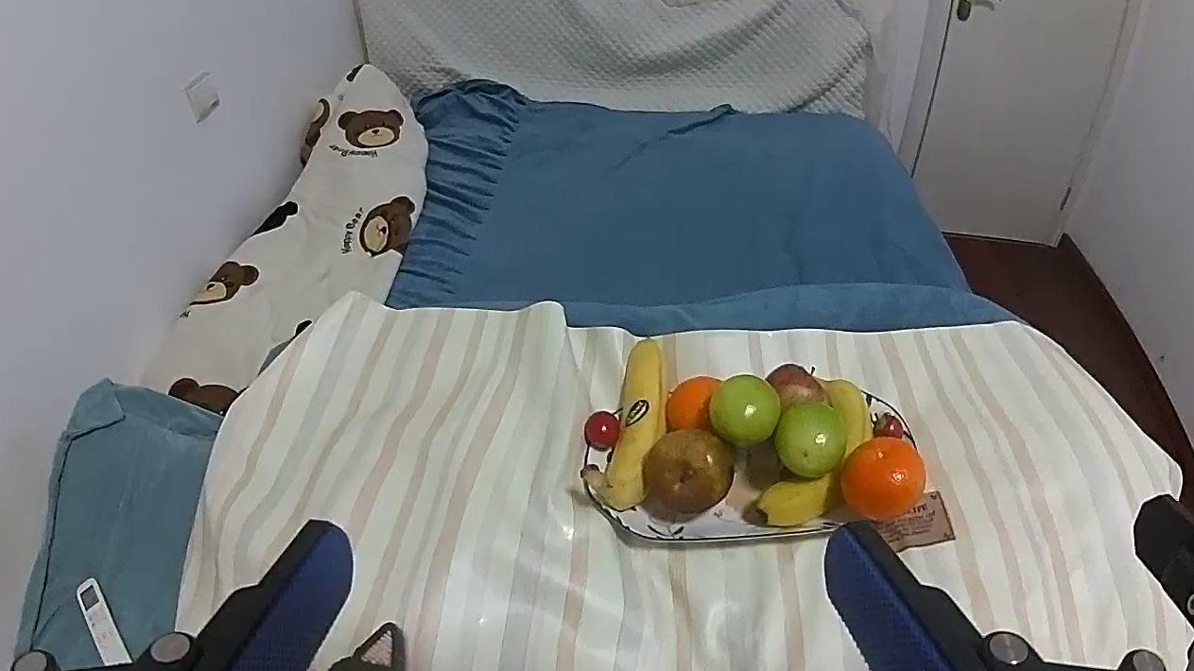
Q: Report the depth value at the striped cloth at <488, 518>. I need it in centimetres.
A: 38.5 cm or so.
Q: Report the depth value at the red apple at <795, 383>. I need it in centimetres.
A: 41.6 cm or so.
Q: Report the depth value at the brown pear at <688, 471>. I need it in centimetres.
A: 37.6 cm or so.
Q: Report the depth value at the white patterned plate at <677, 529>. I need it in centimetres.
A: 38.4 cm or so.
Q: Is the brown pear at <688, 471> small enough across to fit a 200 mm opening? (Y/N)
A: Y
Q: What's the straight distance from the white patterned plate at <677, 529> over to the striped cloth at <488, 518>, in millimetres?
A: Just about 130 mm.
